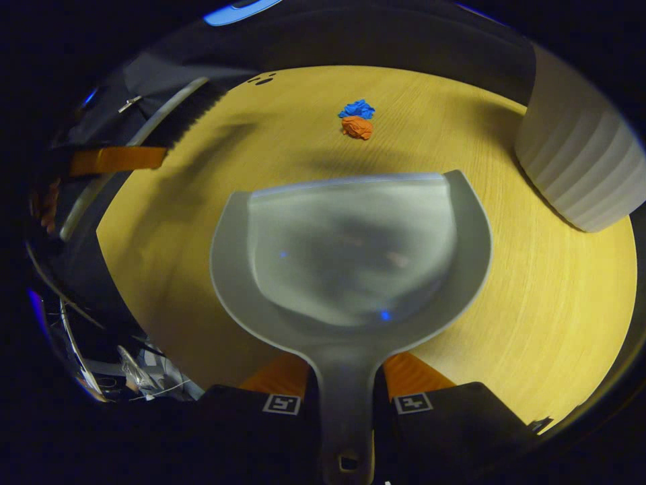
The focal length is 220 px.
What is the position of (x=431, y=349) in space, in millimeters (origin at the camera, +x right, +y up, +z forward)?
(78, -90, 126)

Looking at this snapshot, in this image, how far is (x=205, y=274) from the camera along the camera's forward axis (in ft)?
0.647

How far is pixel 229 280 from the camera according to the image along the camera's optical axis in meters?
0.148

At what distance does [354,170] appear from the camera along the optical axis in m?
0.205

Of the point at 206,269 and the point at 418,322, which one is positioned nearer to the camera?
the point at 418,322

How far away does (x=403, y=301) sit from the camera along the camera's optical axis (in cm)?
14.5

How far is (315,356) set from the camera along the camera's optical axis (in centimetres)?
10.9

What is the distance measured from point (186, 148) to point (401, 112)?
37.6cm

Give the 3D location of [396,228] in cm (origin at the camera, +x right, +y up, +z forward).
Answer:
(5.9, 1.4, 16.6)

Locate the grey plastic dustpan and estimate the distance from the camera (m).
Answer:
(350, 249), 0.170 m

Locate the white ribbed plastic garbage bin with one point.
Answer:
(583, 172)

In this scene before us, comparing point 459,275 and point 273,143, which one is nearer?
point 459,275

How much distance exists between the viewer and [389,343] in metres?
0.114

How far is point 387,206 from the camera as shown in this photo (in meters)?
0.173

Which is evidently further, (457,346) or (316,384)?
(457,346)

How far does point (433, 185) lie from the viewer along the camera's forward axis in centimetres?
16.4

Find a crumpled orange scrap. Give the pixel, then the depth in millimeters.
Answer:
(356, 126), 206 millimeters

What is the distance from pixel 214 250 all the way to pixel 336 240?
3.88 inches

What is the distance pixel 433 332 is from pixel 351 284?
0.076 m

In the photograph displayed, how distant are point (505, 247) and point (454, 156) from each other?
0.125 meters
